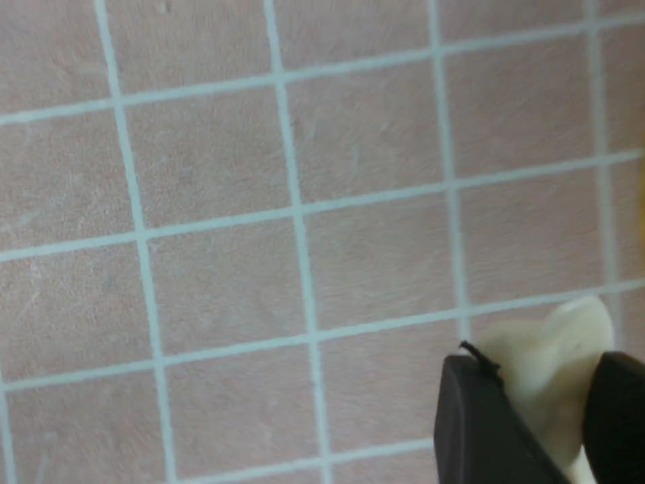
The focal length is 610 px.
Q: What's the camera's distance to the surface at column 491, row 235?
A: 188 millimeters
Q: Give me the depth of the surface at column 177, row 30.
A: 176 millimeters
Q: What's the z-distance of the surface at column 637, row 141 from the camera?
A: 189 millimeters
